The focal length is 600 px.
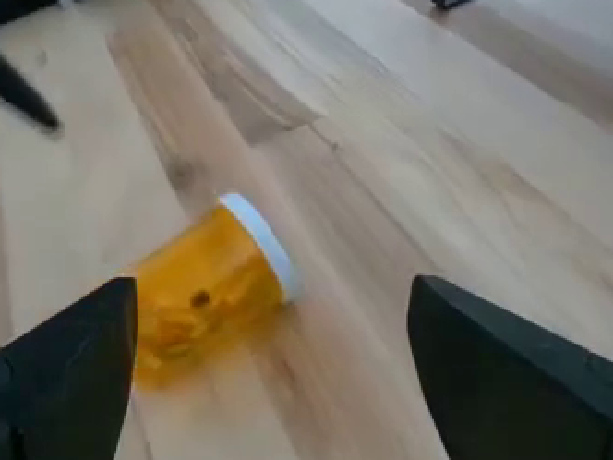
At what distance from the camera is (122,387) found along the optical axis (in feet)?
0.301

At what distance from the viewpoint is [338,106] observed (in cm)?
31.2

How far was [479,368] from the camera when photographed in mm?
86

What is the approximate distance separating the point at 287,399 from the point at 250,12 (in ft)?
0.929

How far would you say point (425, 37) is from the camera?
0.340 metres

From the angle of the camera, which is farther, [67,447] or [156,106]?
[156,106]

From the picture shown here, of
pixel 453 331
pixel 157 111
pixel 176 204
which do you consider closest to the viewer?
pixel 453 331

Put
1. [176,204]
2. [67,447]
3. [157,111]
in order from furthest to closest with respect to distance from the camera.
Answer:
[157,111]
[176,204]
[67,447]

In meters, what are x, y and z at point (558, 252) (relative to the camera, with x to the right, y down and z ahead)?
(0.090, 0.008, 0.231)

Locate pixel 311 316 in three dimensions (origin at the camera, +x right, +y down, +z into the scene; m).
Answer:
(0.001, 0.032, 0.227)

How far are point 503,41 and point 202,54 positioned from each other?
175mm

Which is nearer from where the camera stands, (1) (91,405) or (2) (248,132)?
(1) (91,405)

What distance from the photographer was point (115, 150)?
0.318 m

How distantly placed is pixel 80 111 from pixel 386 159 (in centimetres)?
19.4

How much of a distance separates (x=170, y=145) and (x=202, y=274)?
0.410ft

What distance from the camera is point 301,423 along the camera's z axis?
20.0cm

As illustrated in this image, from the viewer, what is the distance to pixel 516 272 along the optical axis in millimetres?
228

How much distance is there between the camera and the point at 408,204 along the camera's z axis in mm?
258

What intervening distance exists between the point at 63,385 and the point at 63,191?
0.258m

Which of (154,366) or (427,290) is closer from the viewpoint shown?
(427,290)

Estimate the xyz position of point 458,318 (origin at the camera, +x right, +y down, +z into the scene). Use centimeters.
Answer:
(2.1, 1.3, 9.1)

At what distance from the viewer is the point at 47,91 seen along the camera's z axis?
0.376 metres

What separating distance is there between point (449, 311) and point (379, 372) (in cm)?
12.1
